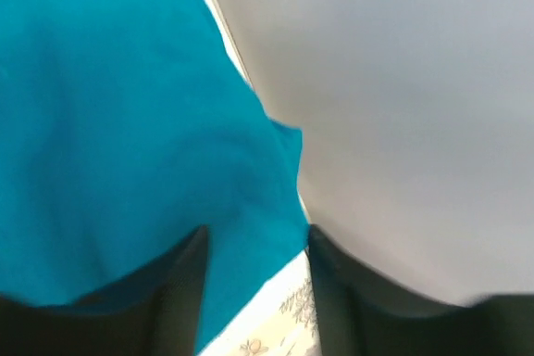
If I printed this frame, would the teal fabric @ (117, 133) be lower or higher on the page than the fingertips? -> higher
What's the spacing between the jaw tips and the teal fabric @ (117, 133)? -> 0.069 metres
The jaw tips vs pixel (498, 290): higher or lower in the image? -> higher
